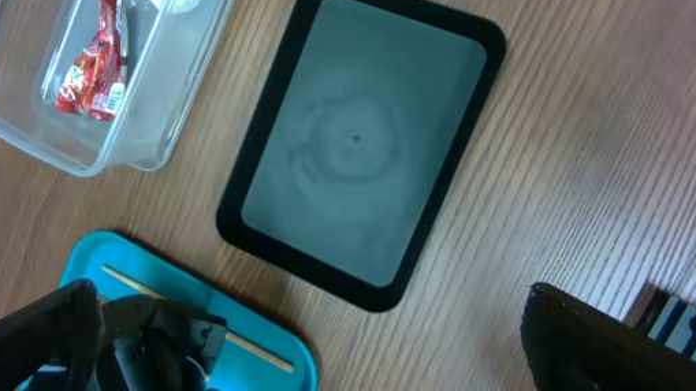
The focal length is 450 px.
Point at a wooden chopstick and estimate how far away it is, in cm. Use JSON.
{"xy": [256, 349], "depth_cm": 45.4}
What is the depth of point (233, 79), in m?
0.461
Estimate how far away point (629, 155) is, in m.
0.377
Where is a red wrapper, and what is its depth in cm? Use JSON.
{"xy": [92, 88], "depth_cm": 45.6}
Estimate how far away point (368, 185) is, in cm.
42.7
